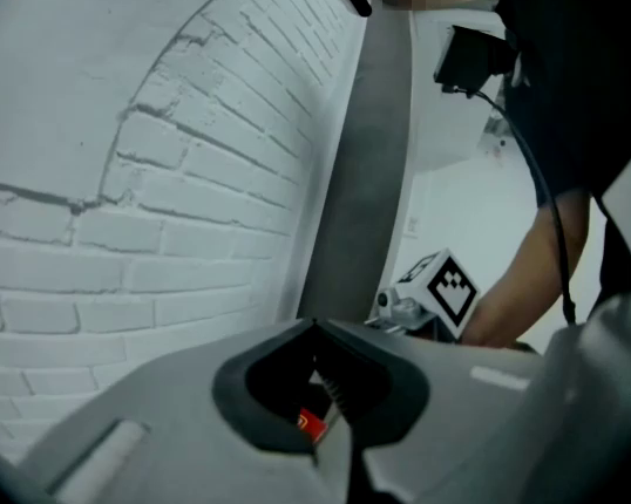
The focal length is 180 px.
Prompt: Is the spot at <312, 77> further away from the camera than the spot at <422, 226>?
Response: no

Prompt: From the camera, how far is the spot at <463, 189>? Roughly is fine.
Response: 214 cm

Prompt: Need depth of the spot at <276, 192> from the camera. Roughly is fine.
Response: 36 cm

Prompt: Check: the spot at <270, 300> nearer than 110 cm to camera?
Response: yes

